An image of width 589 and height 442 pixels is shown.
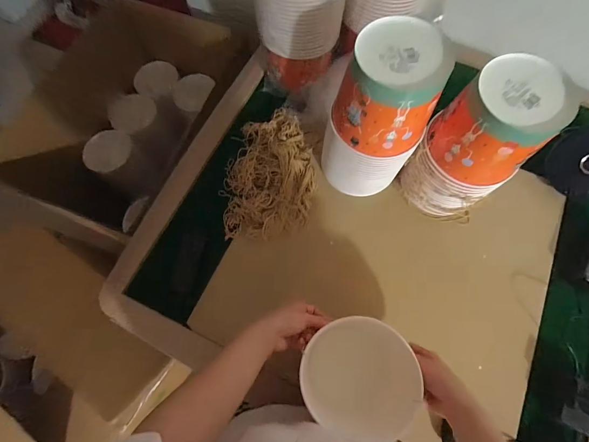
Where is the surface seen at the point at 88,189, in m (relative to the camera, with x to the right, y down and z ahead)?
(-0.671, -0.103, 0.994)

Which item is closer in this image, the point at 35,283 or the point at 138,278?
the point at 138,278

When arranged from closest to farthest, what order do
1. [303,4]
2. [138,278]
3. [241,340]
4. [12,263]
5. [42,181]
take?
[241,340] < [303,4] < [138,278] < [12,263] < [42,181]

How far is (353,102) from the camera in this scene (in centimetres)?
43.3

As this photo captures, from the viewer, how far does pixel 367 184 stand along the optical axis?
60.1 centimetres

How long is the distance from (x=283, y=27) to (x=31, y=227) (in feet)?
2.636

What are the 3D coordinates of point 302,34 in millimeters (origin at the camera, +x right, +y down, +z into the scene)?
(14, -338, 553)

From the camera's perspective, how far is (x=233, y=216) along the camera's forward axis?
24.59 inches

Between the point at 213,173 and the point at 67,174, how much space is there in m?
0.587

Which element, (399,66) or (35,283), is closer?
(399,66)

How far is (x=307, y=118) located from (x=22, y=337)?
0.915m

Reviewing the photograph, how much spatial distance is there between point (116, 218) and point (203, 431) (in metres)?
0.945

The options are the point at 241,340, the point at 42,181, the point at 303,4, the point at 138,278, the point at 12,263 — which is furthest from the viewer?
the point at 42,181

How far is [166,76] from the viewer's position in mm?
1085

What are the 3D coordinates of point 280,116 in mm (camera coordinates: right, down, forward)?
(-30, -230, 671)

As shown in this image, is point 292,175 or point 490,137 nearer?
point 490,137

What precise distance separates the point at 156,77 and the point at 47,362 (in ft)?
3.082

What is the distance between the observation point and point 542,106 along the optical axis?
16.10 inches

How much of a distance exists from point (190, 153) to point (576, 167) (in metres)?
0.791

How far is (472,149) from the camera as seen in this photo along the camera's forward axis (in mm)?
449

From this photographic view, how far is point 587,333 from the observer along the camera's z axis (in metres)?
0.570

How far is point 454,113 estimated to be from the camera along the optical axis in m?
0.455

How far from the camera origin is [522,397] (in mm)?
534
